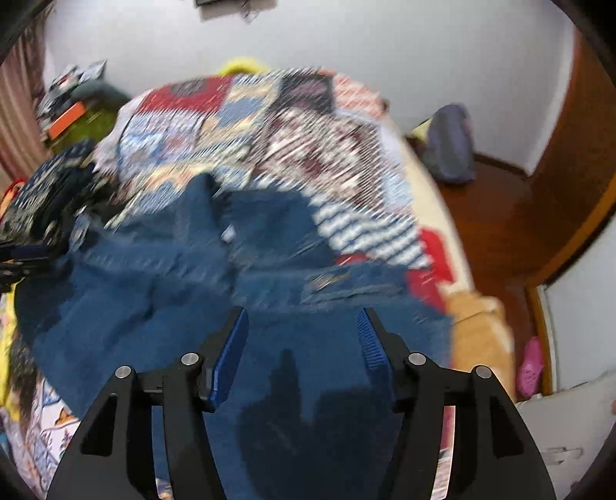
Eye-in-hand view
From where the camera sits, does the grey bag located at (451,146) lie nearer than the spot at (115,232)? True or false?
false
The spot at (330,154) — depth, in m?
about 0.39 m
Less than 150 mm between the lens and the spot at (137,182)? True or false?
false
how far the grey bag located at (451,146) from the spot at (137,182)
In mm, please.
about 1328 mm
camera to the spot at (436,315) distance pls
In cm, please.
about 20 cm
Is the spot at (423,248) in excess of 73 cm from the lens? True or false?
false
